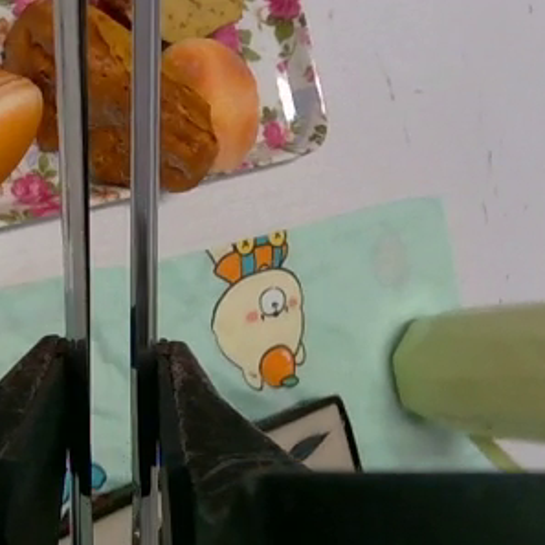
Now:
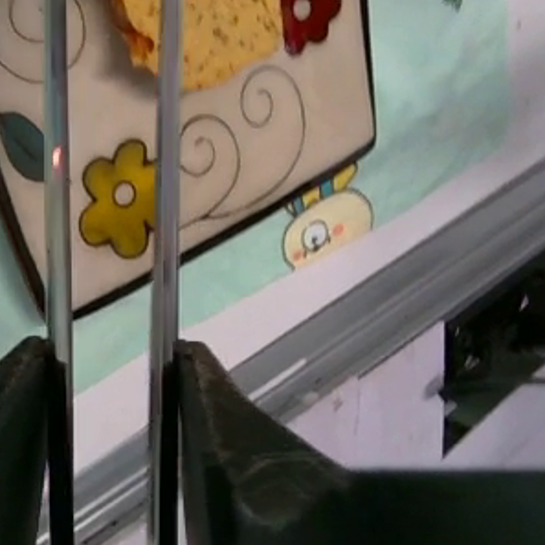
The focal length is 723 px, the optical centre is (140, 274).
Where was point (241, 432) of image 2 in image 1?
on the gripper
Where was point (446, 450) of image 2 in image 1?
out of view
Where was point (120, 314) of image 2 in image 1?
out of view
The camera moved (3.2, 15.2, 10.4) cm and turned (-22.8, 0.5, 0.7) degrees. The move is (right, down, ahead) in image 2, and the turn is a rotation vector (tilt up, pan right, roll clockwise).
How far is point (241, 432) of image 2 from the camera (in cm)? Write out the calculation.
Same point in image 1: it moves with the camera, so can't triangulate
Depth ≈ 9.3 cm
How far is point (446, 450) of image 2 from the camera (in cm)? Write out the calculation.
Same point in image 1: out of view, so can't triangulate
Depth ≈ 55.1 cm
